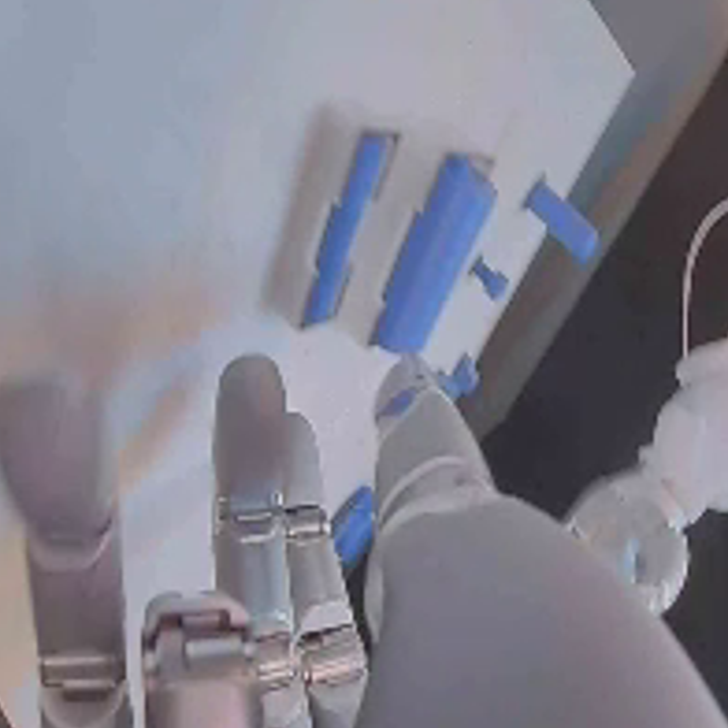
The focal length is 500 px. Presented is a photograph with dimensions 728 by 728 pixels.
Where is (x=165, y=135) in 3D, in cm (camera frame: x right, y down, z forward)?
(-4.0, -3.9, 9.8)

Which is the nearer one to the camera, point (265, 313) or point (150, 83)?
point (150, 83)

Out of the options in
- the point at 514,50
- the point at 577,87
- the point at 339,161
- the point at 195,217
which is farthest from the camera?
the point at 577,87

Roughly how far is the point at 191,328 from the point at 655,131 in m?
0.51

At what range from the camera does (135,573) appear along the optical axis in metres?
0.17

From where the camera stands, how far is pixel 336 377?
0.22 m

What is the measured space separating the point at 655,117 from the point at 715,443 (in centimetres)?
27.2

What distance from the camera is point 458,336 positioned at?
12.64 inches

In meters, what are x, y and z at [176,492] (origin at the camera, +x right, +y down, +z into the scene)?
(-0.065, 0.033, 0.166)

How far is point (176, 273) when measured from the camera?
12.0 centimetres

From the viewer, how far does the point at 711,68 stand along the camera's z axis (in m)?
0.50

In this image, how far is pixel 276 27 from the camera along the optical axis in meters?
0.10

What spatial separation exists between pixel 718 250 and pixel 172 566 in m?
0.75

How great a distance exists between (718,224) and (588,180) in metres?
0.41

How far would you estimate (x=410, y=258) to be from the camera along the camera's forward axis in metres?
0.17

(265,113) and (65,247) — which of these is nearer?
(65,247)

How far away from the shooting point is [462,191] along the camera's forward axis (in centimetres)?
15.9

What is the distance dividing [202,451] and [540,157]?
208mm

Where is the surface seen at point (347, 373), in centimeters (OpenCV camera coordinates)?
(-0.8, 0.3, 22.8)

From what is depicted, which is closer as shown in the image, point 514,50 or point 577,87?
point 514,50

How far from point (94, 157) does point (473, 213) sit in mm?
114

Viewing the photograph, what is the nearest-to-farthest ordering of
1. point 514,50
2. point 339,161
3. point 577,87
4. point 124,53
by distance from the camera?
point 124,53
point 339,161
point 514,50
point 577,87

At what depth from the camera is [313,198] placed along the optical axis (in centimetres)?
14.5
